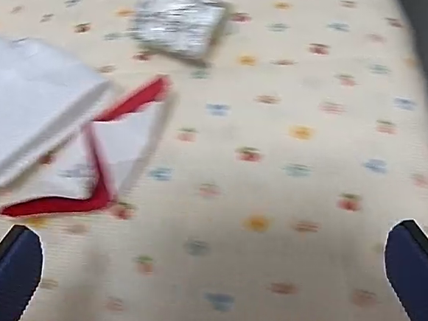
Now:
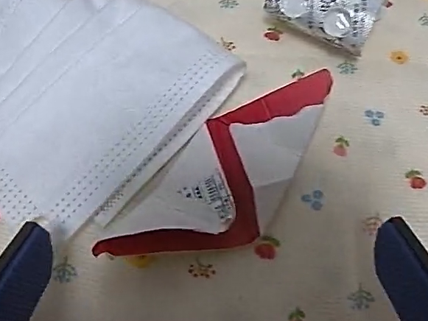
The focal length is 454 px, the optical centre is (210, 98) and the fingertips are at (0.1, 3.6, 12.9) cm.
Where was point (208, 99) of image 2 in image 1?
[82, 108]
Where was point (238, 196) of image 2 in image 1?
[96, 173]
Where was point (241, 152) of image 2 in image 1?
[101, 142]
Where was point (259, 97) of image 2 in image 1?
[118, 103]
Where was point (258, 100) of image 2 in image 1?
[117, 105]
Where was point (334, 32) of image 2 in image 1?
[180, 48]
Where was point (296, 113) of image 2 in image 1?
[137, 110]
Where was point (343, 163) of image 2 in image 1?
[186, 146]
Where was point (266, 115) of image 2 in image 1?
[118, 114]
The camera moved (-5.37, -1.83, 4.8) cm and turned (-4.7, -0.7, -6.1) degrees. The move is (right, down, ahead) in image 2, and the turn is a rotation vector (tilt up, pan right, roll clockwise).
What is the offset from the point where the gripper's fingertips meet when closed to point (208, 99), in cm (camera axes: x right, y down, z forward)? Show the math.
Same point in image 1: (82, 108)
Lens distortion: small
Without the rotation = (82, 108) rotated by (4.7, 0.7, 6.1) degrees = (89, 57)
Disparity in x = 89 − 208 = -119 px
Pixels from centre = 89 − 210 = -121 px
Depth = (focal length × move right − pixels from centre × move ahead) / disparity = (454 × (-5.37) − (-121) × 4.8) / (-119) = (-2437.98 − (-580.8)) / (-119) = -1857.18 / (-119) = 15.6 cm
Right of the camera = (x − centre x) × depth / focal length = (208 − 210) × 15.6 / 454 = -0.1 cm
Down from the camera = (y − centre y) × depth / focal length = (99 − 98) × 15.6 / 454 = 0.0 cm
From the fingertips = (right, down, depth) − fingertips = (-0.1, 0.0, 15.6) − (0.1, 3.6, 12.9) = (-0.2, -3.6, 2.7) cm
If I closed now, would that point be between the fingertips? no
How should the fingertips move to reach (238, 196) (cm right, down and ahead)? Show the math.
Same point in image 1: (96, 173)
Lens distortion: small
Without the rotation = (96, 173) rotated by (4.7, 0.7, 6.1) degrees = (98, 123)
Disparity in x = 98 − 238 = -140 px
Pixels from centre = 98 − 210 = -112 px
Depth = (focal length × move right − pixels from centre × move ahead) / disparity = (454 × (-5.37) − (-112) × 4.8) / (-140) = (-2437.98 − (-537.6)) / (-140) = -1900.38 / (-140) = 13.6 cm
Right of the camera = (x − centre x) × depth / focal length = (238 − 210) × 13.6 / 454 = 0.8 cm
Down from the camera = (y − centre y) × depth / focal length = (196 − 98) × 13.6 / 454 = 2.9 cm
From the fingertips = (right, down, depth) − fingertips = (0.8, 2.9, 13.6) − (0.1, 3.6, 12.9) = (0.7, -0.7, 0.7) cm
If I closed now, would that point be between the fingertips? maybe
